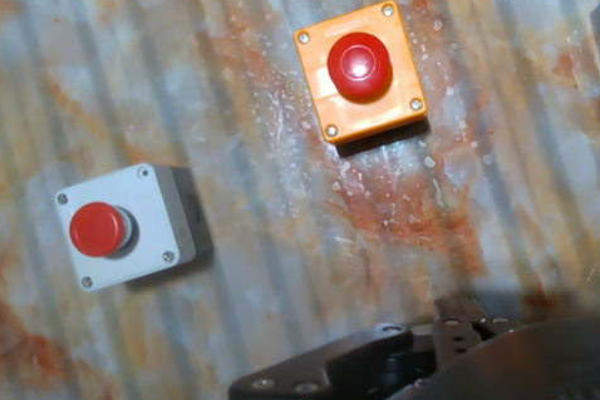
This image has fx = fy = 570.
- the orange box near 354,121_width: 70 mm
